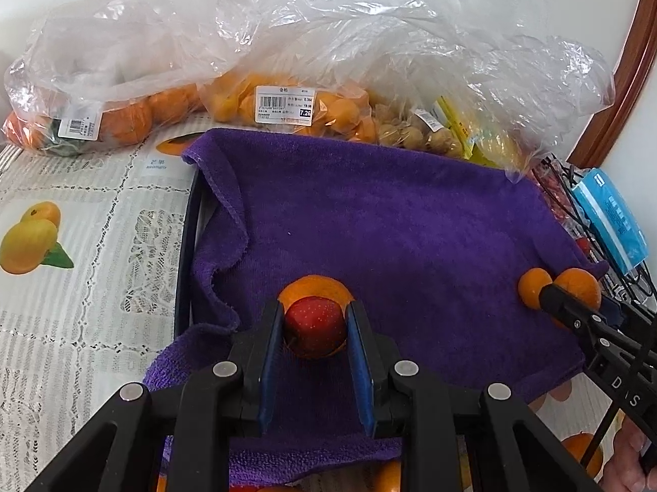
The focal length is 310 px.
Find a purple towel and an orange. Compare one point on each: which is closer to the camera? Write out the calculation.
Purple towel: at (394, 223), depth: about 23.6 cm
Orange: at (317, 287), depth: about 14.6 cm
Compare the depths: 14.6 < 23.6
Answer: orange
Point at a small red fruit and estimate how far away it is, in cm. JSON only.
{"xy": [314, 324], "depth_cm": 10.9}
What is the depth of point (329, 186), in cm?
24.4
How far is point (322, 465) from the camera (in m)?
0.093
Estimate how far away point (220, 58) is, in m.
0.152
